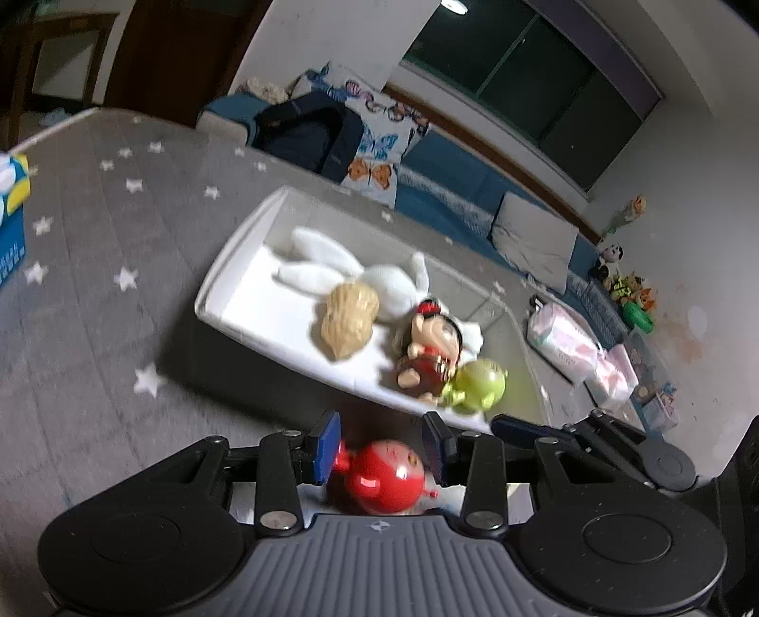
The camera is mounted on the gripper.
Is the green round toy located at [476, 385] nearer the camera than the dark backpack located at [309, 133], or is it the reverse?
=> Looks like the green round toy.
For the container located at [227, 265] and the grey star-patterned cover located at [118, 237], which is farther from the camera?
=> My answer is the grey star-patterned cover.
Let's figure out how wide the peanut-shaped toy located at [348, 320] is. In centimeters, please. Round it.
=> 4 centimeters or so.
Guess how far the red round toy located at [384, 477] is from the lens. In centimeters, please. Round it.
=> About 19 centimeters from the camera.
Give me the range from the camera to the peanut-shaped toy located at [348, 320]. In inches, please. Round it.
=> Somewhere near 11 inches.
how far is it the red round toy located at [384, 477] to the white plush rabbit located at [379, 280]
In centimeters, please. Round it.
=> I get 19 centimeters.
